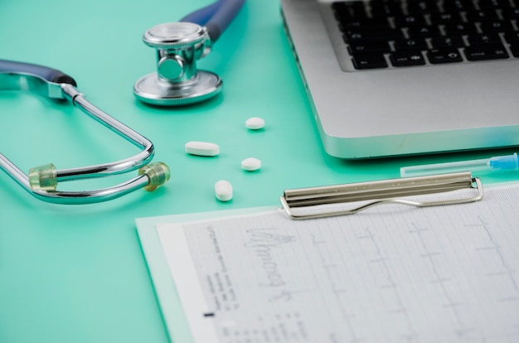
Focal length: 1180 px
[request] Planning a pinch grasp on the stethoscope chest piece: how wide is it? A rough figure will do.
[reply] 0.04 m.
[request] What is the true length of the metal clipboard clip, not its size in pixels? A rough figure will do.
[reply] 0.10 m.
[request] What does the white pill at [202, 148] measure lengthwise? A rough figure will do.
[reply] 0.02 m.
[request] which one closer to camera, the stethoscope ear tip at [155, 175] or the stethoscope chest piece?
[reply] The stethoscope ear tip.
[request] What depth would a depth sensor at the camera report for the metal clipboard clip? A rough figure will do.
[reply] 0.61 m.
